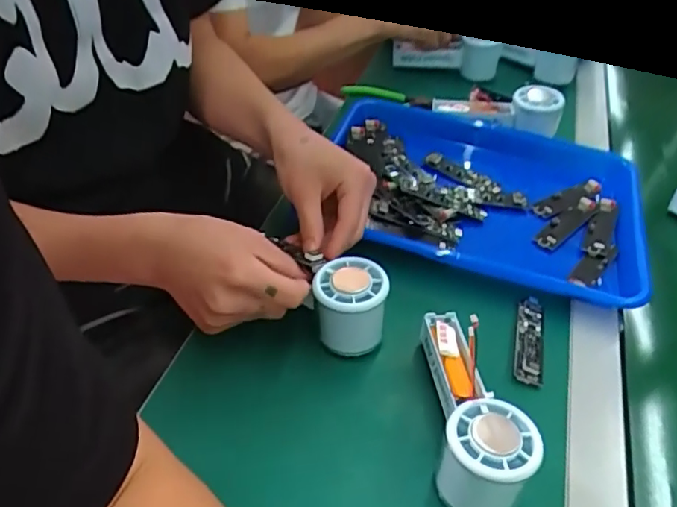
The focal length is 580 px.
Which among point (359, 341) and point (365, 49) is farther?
point (365, 49)

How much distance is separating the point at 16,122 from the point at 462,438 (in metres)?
0.433

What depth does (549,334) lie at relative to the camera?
49.3 centimetres

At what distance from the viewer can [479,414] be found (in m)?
0.365

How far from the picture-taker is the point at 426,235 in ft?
1.816

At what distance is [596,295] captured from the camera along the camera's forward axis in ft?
1.660

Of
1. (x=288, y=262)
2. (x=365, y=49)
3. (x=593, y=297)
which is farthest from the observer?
(x=365, y=49)

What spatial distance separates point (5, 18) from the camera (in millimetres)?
425

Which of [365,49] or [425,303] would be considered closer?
[425,303]

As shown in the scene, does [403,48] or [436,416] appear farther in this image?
[403,48]

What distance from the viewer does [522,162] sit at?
2.234 ft

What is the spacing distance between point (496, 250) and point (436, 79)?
420mm

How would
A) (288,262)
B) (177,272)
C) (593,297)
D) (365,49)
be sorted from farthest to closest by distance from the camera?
(365,49) > (593,297) > (288,262) > (177,272)

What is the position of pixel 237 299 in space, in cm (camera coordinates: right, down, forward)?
(-7.1, 3.2, 40.5)

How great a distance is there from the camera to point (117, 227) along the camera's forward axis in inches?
17.14

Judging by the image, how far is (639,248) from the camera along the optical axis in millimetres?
549

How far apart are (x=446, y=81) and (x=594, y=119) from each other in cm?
42.7

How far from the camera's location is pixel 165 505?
0.260 metres

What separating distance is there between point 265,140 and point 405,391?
11.37 inches

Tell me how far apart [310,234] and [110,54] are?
246mm

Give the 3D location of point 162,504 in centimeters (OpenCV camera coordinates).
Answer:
(-8.0, 11.3, 26.0)

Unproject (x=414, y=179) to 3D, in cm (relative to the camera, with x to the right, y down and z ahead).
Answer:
(8.1, -7.9, 61.3)

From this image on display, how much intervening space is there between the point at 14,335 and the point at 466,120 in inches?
23.17
